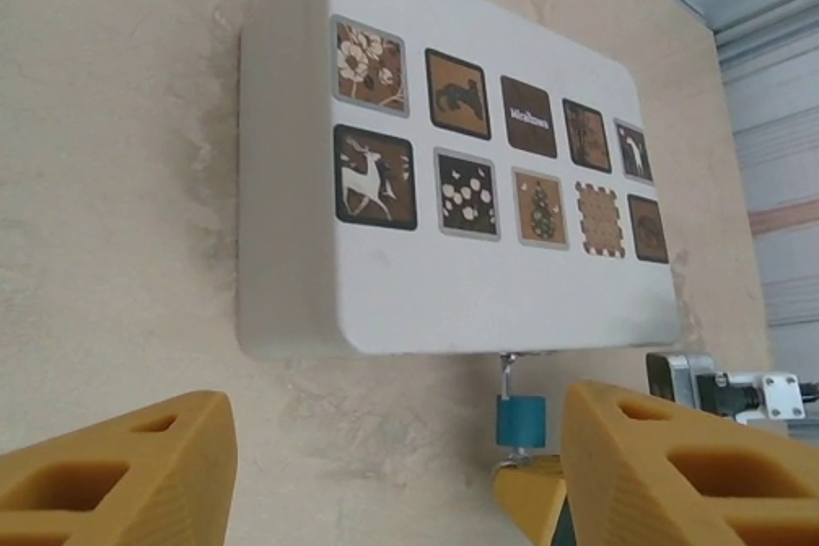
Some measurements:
i need the depth for the white deer
Use m. No need to be exact. Number only. 0.25
i need the depth for the small tree
Use m. No need to be exact. Number only. 0.31
i need the depth for the blossom
Use m. No need to be exact. Number only. 0.26
i need the depth for the white box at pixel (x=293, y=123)
Use m. No need to be exact. Number only. 0.27
In this wrist-cam shot, is the small tree on the left or the right side of the fingers? right
